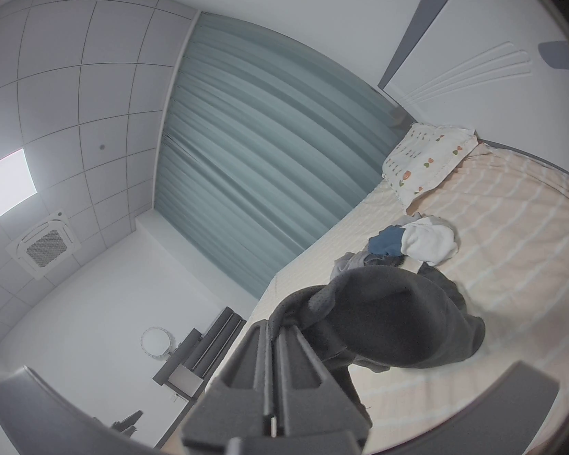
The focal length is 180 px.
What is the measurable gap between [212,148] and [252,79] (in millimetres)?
921

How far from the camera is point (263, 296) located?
1.785 meters

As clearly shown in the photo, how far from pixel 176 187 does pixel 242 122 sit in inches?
62.75

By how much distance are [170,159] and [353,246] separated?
271.6 centimetres

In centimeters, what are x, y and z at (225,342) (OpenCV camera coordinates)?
(-89.9, 184.0, 242.7)

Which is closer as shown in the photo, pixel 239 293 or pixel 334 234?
pixel 334 234

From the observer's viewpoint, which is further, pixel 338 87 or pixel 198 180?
pixel 198 180

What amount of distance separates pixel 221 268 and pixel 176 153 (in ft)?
6.939

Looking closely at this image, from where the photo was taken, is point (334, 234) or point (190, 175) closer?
point (334, 234)

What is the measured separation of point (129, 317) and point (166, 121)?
309.8 cm

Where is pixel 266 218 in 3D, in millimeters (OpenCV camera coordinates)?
(-217, -114, 2179)

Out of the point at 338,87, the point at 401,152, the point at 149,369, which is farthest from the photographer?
the point at 149,369

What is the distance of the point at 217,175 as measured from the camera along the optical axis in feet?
6.907

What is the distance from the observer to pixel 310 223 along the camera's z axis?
6.551ft

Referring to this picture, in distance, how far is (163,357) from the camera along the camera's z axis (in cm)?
200.7

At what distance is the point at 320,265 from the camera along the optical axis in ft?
3.804

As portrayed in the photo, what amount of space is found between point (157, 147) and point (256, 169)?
1720 millimetres

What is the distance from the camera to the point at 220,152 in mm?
1925

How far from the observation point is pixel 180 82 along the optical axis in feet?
5.174

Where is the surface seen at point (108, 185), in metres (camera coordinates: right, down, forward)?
(-2.415, -0.597, 1.730)

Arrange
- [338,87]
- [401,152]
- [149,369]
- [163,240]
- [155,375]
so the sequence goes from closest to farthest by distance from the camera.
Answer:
[401,152] → [338,87] → [155,375] → [149,369] → [163,240]

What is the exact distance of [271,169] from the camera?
1.834 m

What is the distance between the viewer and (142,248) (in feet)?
9.137
